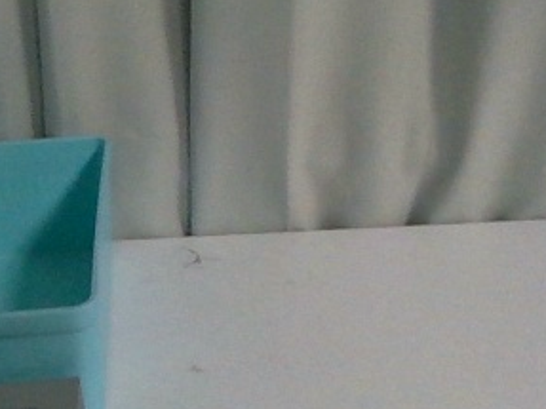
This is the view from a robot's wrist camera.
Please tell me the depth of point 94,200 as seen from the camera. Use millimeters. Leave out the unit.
605
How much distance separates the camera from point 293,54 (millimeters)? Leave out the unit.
567
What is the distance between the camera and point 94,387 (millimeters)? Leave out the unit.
422
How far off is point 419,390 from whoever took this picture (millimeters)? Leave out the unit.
492
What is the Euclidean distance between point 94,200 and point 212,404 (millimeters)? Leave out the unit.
213
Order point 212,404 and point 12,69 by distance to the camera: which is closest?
point 212,404
